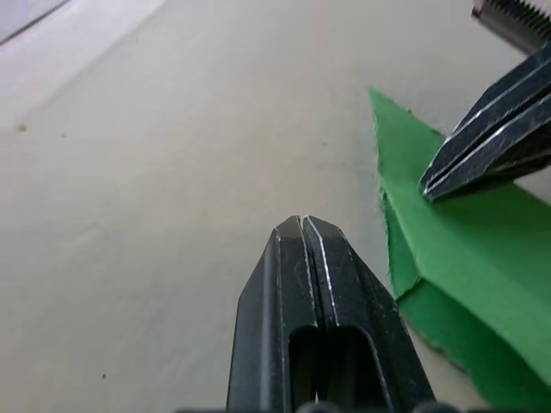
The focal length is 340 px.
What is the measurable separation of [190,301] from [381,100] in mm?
116

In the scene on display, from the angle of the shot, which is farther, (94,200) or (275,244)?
(94,200)

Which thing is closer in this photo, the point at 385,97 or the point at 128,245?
the point at 128,245

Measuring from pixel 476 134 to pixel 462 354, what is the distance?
0.068 meters

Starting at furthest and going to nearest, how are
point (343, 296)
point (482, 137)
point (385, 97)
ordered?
point (385, 97) → point (482, 137) → point (343, 296)

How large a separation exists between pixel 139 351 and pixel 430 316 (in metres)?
0.083

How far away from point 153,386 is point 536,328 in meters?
0.100

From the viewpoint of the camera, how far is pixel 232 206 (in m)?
0.113

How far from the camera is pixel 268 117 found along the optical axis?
0.454ft

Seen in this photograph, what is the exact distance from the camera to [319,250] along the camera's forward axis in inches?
2.82

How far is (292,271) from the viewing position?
67mm

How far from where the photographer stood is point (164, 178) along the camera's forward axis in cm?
11.6

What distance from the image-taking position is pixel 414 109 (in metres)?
0.146

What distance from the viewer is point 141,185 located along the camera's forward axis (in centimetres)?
11.3

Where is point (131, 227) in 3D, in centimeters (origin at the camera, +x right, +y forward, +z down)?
(-4.4, 10.4, 0.7)

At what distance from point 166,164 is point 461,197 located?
0.344 feet

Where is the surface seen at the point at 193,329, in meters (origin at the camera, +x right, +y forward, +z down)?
(-0.022, 0.089, 0.033)

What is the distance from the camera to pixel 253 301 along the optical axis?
0.065 metres

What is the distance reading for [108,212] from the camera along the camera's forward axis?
106 mm

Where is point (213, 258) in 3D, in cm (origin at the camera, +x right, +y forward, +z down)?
(-1.8, 10.1, 1.6)

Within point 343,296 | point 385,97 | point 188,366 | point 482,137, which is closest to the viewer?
point 343,296
